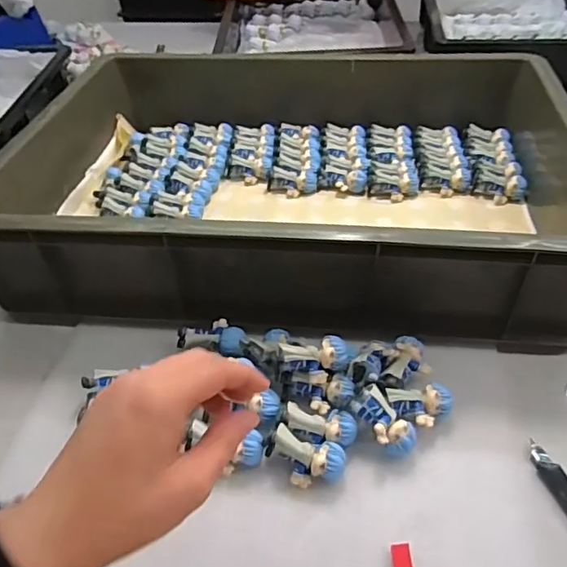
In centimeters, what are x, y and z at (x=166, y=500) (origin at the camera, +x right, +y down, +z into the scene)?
(-5.0, 9.2, 22.2)

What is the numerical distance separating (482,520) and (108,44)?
108.6 cm

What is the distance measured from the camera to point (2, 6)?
38.04 inches

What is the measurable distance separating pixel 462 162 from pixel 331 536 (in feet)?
1.604

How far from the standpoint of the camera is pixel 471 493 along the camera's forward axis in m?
0.383

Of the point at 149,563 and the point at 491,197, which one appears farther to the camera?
the point at 491,197

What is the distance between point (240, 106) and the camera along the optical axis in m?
0.788

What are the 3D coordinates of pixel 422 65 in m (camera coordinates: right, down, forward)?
(0.186, -0.292, 0.709)

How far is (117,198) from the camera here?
64.6 cm

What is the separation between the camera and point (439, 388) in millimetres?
419

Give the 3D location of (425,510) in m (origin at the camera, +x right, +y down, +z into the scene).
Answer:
(0.103, 0.165, 0.374)

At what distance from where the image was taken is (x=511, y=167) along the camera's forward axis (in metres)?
0.655

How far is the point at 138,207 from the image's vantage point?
2.072 ft

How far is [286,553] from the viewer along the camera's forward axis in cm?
35.5

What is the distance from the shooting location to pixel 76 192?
2.144ft

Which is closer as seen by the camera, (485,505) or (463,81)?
(485,505)

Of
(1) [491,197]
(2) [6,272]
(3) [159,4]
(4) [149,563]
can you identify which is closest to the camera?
(4) [149,563]

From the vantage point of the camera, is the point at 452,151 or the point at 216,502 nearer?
the point at 216,502

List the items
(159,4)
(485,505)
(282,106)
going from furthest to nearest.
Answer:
1. (159,4)
2. (282,106)
3. (485,505)

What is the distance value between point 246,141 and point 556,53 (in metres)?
0.522

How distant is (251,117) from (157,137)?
0.142 m

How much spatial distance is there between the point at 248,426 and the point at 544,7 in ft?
3.550

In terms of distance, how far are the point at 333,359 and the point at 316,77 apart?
47.1 centimetres
